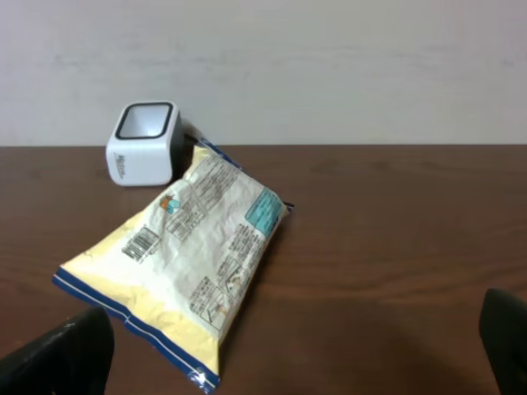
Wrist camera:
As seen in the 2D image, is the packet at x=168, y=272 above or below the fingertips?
The packet at x=168, y=272 appears above the fingertips in the 2D image.

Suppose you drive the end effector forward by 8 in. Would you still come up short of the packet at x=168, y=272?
no

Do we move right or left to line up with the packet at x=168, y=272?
For the packet at x=168, y=272, it's left.

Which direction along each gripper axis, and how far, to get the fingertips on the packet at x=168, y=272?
Move the gripper 3.4 in left, 3.3 in down and 5.5 in forward.

